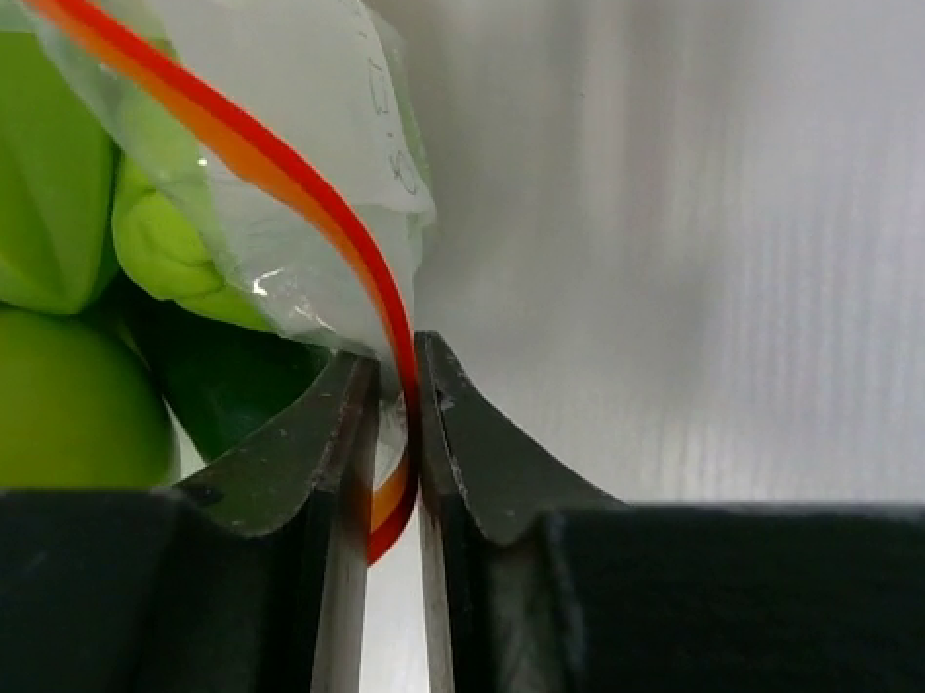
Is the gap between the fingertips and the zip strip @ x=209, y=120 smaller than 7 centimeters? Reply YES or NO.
YES.
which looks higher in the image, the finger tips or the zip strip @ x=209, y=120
The zip strip @ x=209, y=120.
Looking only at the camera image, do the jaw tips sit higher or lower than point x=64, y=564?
Higher.
